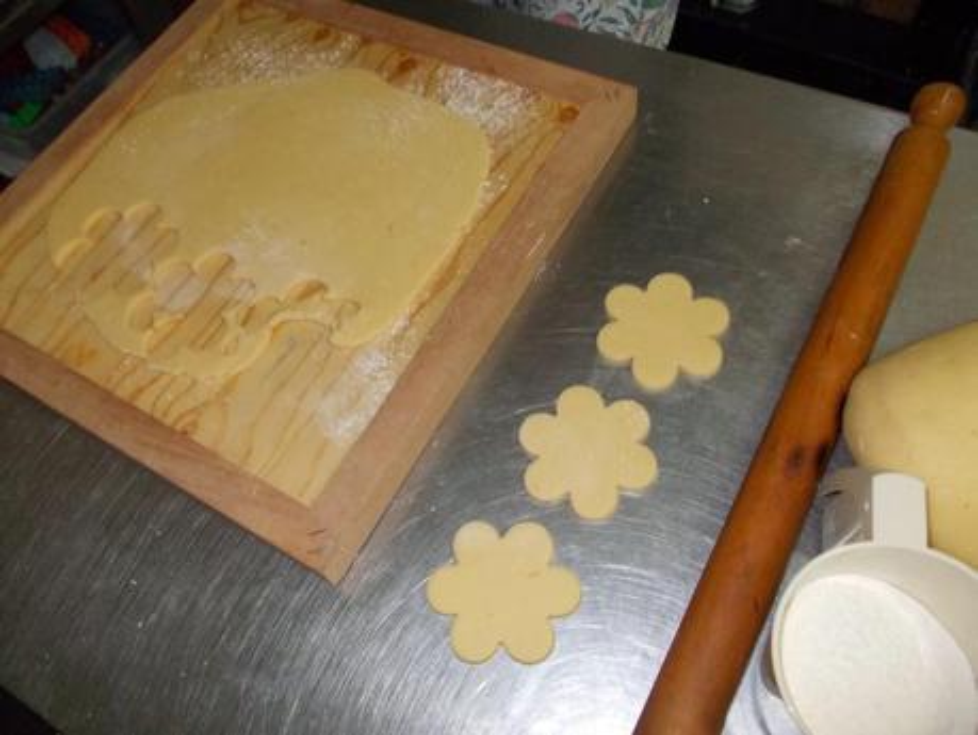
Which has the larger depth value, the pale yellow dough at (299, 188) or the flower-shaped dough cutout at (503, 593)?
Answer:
pale yellow dough
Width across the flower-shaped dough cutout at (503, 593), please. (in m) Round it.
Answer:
0.08
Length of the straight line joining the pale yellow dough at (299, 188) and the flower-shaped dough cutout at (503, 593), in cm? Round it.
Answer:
29
